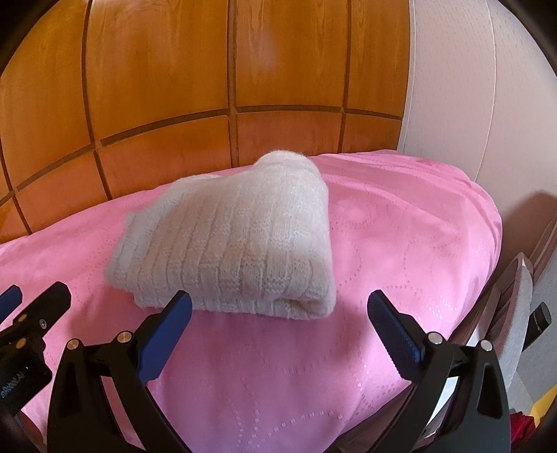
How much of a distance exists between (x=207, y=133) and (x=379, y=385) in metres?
0.61

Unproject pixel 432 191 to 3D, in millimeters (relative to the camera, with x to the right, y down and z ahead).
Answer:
(389, -105, 433)

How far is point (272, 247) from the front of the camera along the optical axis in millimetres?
167

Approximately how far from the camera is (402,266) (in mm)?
253

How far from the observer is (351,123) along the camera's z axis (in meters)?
0.68

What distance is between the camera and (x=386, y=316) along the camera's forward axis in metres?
0.09

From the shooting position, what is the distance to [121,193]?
47.6 centimetres

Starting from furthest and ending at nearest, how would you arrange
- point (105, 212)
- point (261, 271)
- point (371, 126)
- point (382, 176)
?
point (371, 126) → point (382, 176) → point (105, 212) → point (261, 271)

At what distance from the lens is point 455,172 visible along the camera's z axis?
523 mm

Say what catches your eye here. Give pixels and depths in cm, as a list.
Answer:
- folded white knit sweater (233,244): 17.0 cm

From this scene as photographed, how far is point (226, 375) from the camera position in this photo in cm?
15.0

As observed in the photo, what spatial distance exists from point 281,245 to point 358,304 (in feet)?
0.37

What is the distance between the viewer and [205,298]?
164 millimetres

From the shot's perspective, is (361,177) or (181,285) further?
(361,177)

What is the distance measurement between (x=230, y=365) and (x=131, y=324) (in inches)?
4.56

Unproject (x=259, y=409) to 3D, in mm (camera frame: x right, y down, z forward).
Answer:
(-15, 140, 128)

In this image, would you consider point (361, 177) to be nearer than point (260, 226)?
No

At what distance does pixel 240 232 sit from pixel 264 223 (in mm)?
22
